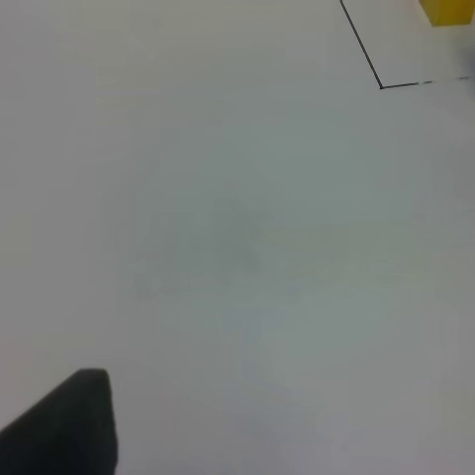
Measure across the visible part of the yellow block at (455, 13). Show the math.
Actual size ≈ 4.4 cm
Opposite edges: (426, 13), (473, 13)
Size in pixels = 473 - 426 = 47 px
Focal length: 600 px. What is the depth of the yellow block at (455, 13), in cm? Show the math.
Distance from the camera = focal length × actual size / size in pixels = 600 × 4.4 / 47 = 56.2 cm
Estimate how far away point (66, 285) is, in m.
0.410
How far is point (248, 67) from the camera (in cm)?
54.5
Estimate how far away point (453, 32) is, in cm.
57.4
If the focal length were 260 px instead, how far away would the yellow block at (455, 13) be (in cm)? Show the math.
Distance from the camera = focal length × actual size / size in pixels = 260 × 4.4 / 47 = 24.3 cm
